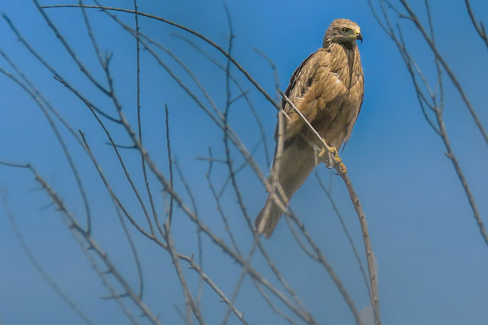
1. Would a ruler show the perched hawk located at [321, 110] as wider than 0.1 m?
yes
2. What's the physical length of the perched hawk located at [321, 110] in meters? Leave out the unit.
0.48
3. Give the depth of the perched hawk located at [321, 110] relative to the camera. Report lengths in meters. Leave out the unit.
1.62
